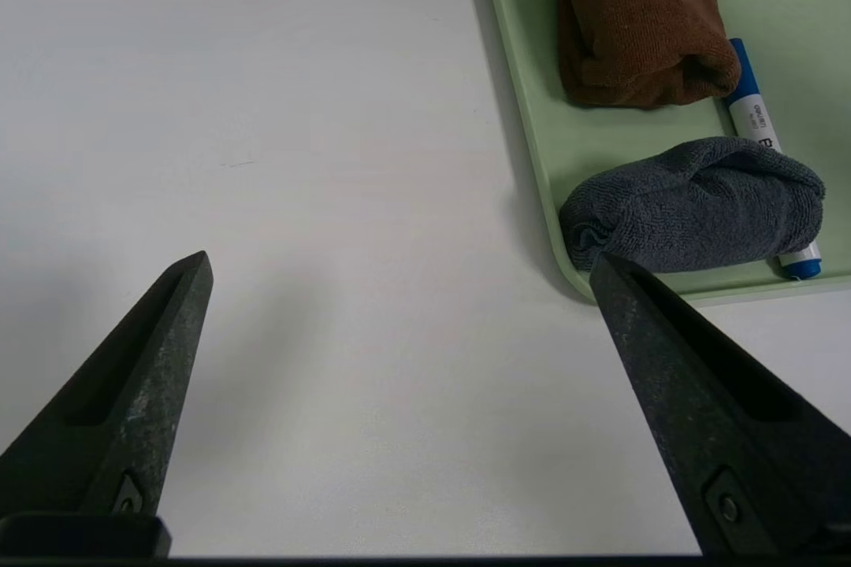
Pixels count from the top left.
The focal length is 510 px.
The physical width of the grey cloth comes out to 5.9 cm.
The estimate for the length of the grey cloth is 12.2 cm.
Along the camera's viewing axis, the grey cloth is 22.3 cm out.
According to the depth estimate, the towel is 24.4 cm from the camera.
